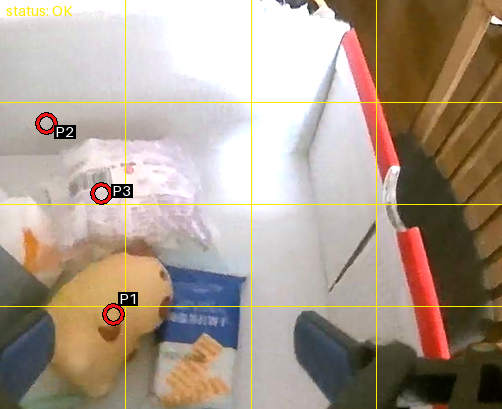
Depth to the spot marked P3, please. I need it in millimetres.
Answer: 223
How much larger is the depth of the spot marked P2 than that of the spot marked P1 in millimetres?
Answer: 73
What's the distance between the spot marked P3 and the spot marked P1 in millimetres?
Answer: 63
